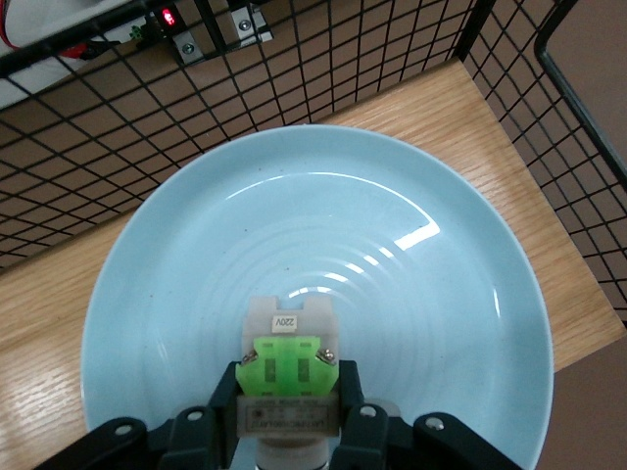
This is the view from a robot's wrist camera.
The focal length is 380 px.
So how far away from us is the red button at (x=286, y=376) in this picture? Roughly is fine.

The depth is 13 centimeters.

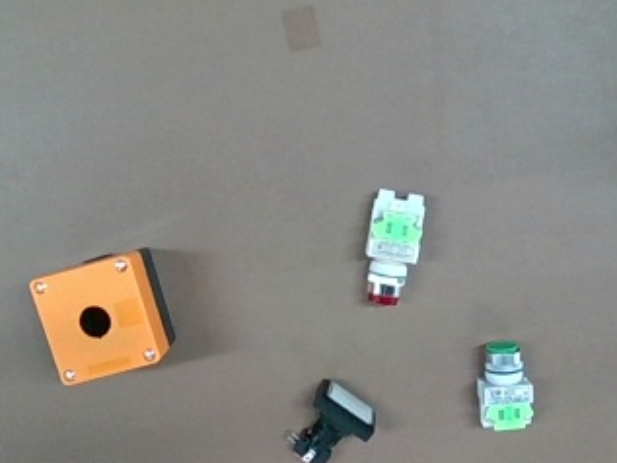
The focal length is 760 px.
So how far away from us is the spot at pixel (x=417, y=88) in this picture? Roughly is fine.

The depth is 56 centimeters.

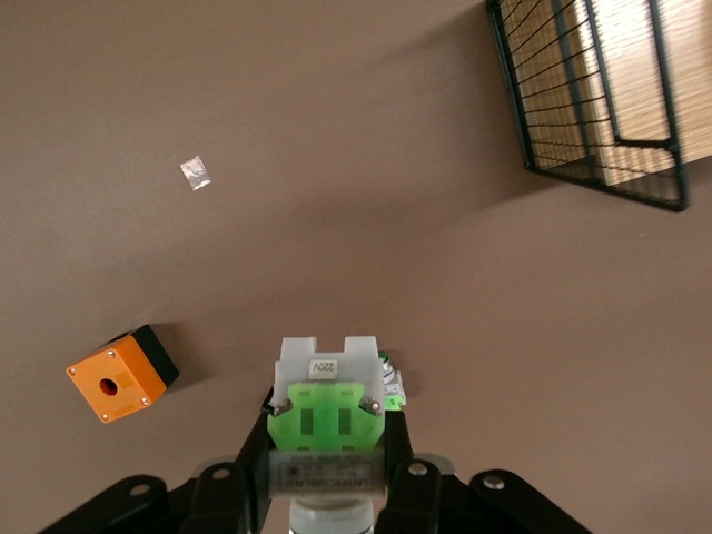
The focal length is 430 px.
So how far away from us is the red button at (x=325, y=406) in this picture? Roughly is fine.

The depth is 13 centimeters.

